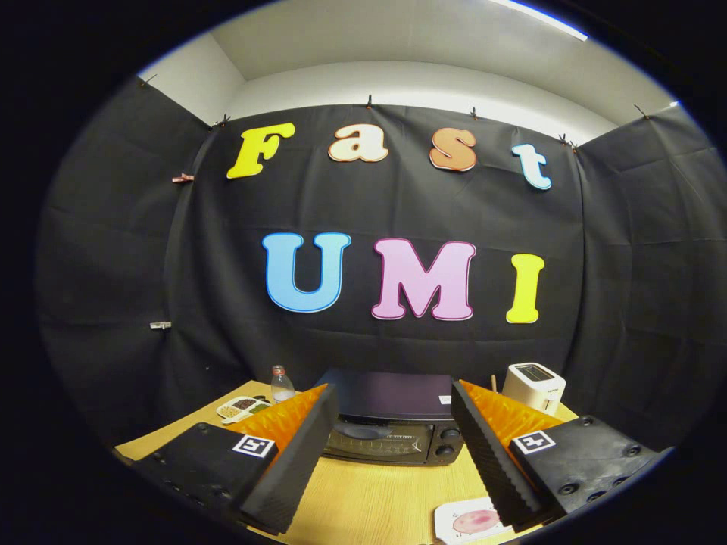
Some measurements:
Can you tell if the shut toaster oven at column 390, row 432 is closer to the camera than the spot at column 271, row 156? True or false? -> True
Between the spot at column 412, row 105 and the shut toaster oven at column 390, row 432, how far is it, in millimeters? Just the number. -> 1459
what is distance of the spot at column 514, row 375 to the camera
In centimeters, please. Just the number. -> 58.3
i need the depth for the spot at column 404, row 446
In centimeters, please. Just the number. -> 35.4
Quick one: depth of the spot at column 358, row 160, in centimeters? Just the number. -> 91.2
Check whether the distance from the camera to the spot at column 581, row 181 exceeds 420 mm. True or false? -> True
